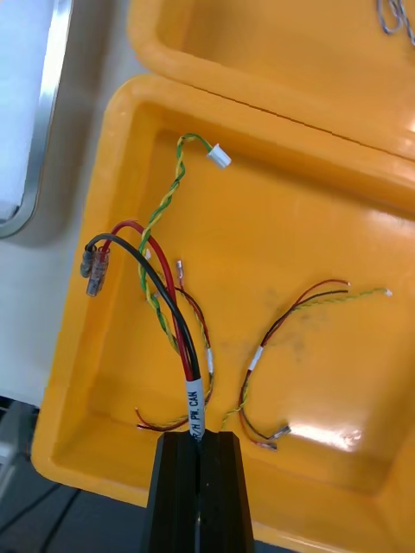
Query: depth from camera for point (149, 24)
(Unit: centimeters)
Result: 18.7 centimeters, roughly.
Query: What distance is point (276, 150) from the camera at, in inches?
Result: Depth: 8.6 inches.
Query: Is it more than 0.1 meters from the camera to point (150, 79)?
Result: yes
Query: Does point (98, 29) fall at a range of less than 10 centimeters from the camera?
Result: no
